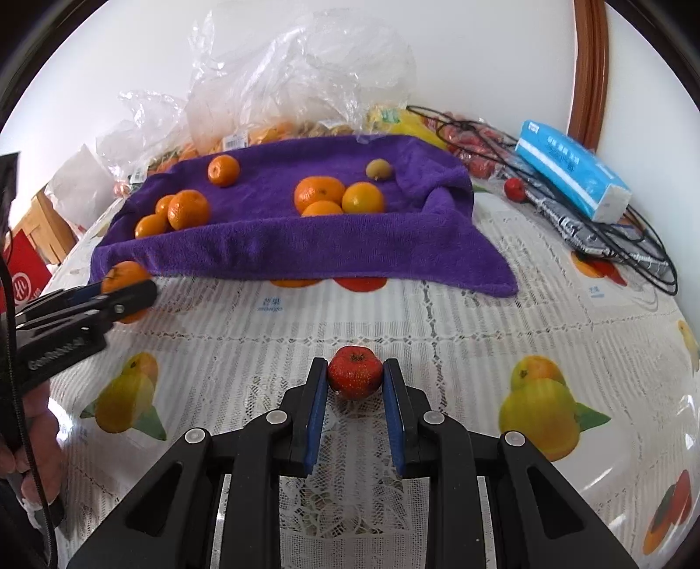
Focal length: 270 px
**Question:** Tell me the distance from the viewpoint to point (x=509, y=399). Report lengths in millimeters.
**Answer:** Approximately 113 mm.

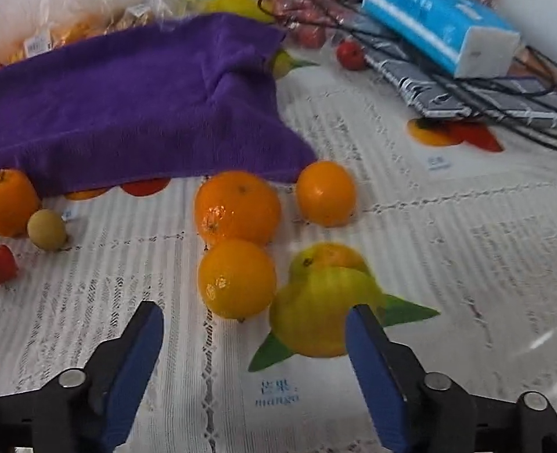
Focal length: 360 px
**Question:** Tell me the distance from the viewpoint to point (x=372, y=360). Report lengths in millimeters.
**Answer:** Approximately 91 mm.

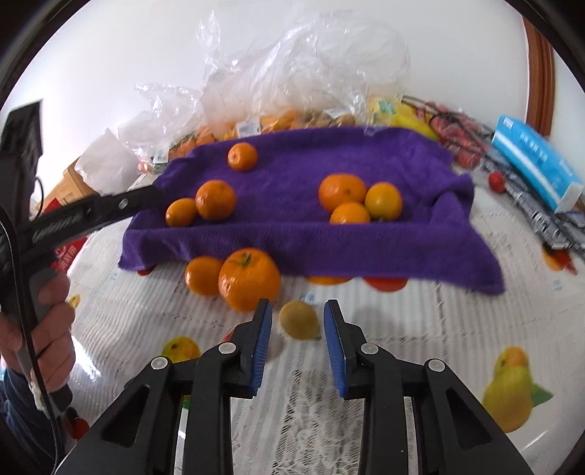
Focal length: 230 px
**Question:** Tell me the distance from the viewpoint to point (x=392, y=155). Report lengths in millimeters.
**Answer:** Approximately 250 mm.

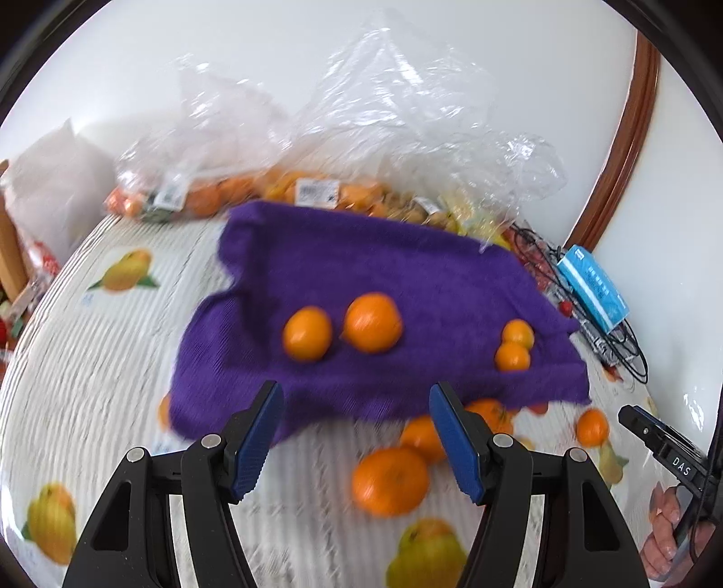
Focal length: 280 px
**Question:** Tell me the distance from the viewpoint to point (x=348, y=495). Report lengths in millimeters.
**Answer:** Approximately 134 mm.

